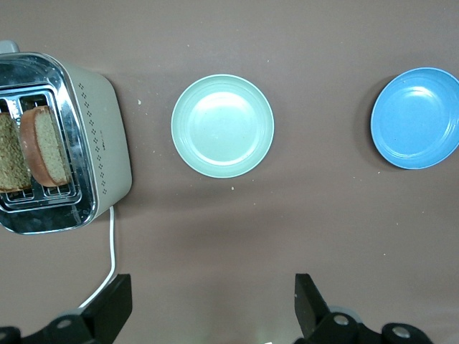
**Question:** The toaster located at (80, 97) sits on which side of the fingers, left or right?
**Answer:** left

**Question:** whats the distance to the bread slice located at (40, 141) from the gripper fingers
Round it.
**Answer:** 30 cm

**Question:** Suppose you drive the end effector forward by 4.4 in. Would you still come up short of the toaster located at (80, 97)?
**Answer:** yes

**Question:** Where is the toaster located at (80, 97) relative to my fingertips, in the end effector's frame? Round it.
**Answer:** 20 cm to the left, then 15 cm up, then 24 cm forward

